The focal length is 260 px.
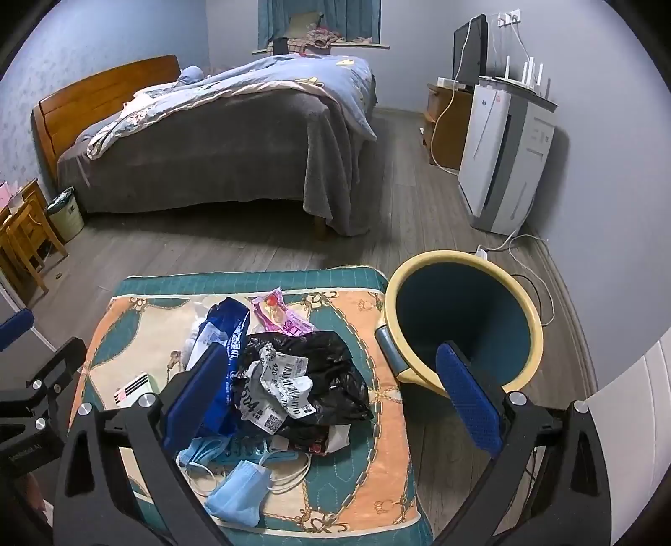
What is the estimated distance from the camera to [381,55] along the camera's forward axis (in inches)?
81.74

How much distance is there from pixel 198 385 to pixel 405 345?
25.5cm

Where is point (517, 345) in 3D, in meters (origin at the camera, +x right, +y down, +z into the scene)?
(0.298, 0.114, 0.325)

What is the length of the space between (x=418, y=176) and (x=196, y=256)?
1125 millimetres

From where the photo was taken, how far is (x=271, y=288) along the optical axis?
15.22 inches

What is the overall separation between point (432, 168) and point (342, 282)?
50.57 inches

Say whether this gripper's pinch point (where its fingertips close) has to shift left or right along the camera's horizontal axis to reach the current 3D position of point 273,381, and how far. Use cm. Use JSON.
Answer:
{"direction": "left", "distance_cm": 5.2}

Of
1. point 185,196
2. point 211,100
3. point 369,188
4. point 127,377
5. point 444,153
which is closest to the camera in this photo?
point 127,377

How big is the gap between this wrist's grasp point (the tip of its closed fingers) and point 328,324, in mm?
220

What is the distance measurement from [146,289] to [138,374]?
0.17 m

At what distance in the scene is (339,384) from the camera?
249 mm

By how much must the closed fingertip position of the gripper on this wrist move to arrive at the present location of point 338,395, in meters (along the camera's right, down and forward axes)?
(0.005, 0.083, 0.108)

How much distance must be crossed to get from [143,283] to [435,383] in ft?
1.66

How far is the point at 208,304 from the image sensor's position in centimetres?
37.2

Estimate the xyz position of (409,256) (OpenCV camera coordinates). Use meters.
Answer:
(0.248, -0.059, 0.800)

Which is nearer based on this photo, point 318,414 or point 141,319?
point 318,414

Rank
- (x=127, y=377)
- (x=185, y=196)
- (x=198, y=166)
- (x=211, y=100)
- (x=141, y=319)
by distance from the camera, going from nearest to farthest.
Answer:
1. (x=127, y=377)
2. (x=141, y=319)
3. (x=211, y=100)
4. (x=198, y=166)
5. (x=185, y=196)

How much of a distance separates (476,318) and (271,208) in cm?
84.1

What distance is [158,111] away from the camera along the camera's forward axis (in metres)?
0.65

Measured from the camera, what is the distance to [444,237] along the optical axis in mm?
876

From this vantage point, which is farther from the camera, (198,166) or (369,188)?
(369,188)

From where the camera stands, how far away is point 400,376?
27.4 cm

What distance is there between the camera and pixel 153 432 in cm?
4.9

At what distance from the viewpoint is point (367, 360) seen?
305 millimetres

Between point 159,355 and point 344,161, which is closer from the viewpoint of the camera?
point 159,355

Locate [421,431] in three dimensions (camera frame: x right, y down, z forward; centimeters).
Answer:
(18.2, 31.7, 43.2)

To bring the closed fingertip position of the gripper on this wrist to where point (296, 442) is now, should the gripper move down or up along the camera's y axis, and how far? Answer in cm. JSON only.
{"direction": "down", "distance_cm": 12.5}
